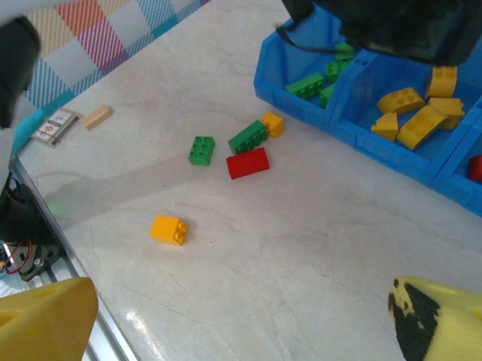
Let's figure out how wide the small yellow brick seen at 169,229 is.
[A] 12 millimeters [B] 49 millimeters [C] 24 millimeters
B
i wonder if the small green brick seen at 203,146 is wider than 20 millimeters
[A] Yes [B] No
A
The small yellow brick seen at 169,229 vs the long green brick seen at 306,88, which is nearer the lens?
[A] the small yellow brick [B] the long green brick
A
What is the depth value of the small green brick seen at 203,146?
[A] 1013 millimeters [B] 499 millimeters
B
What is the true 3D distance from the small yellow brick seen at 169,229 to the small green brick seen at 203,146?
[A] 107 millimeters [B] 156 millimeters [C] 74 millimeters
B
